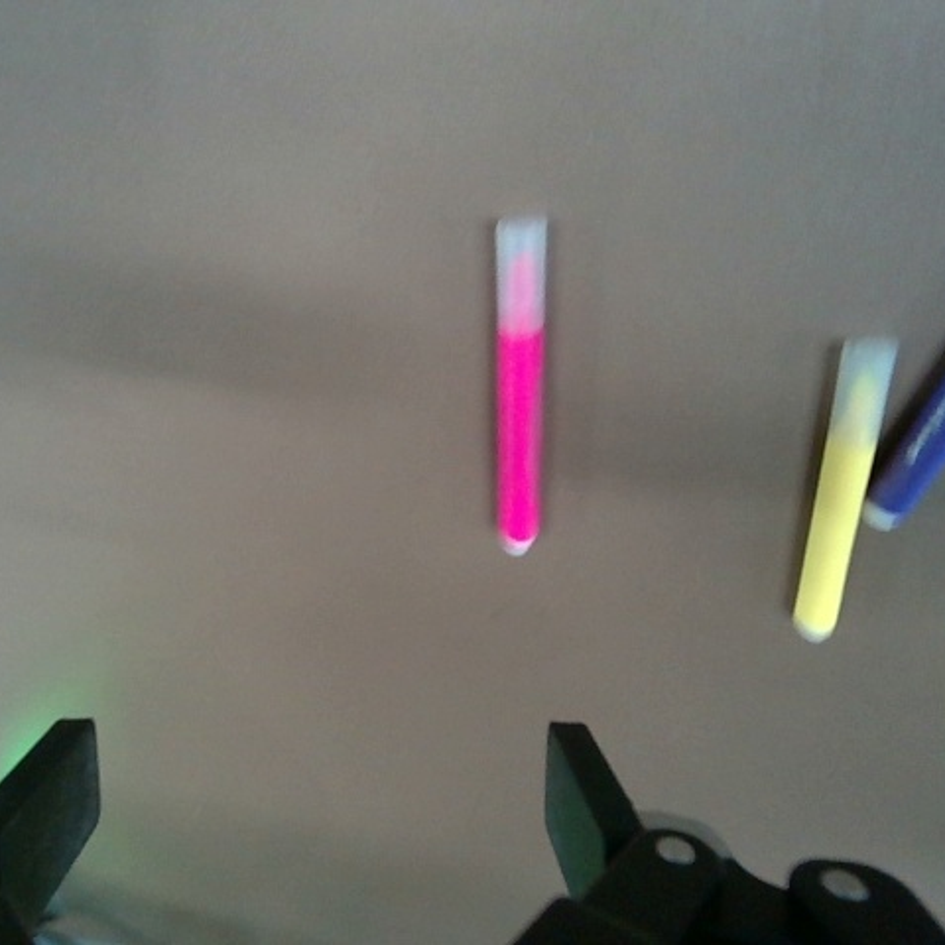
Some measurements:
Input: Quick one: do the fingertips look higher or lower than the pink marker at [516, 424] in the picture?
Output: The fingertips are lower in the picture.
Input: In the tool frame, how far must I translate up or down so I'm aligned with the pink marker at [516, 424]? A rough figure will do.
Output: You'd move 3 inches up.
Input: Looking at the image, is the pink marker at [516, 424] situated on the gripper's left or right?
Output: Right, I think.
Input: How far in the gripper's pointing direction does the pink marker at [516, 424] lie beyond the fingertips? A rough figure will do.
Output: Approximately 5 inches.
